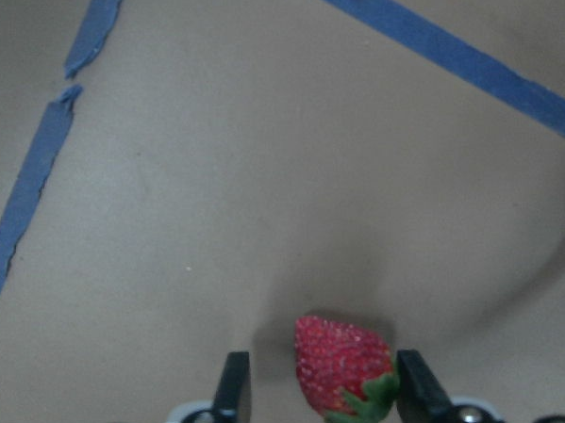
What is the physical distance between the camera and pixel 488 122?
0.140 m

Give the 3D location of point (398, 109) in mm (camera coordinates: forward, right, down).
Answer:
(141, 37, -33)

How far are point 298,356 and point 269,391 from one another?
0.029 m

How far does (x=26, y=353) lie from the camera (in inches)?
6.49

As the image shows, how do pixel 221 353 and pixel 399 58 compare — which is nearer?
pixel 399 58

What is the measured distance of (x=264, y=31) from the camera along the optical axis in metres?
0.139

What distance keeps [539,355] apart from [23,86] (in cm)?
20.0

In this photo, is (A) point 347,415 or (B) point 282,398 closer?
(A) point 347,415

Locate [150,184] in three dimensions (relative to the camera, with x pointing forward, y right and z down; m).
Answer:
(0.150, -0.045, -0.009)

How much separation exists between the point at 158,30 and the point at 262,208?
66mm

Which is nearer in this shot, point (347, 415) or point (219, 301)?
point (347, 415)

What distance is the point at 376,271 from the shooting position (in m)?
0.151

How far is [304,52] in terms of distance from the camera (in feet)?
0.458

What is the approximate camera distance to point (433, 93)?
0.457 feet

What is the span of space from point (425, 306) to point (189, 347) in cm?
8.6

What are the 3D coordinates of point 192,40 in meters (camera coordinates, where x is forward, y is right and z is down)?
(0.141, -0.029, -0.055)

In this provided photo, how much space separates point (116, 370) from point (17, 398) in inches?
1.67

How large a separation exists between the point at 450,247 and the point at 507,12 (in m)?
0.076

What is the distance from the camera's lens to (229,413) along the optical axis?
4.65 inches

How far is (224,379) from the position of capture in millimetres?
135

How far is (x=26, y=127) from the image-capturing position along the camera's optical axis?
14.9 centimetres
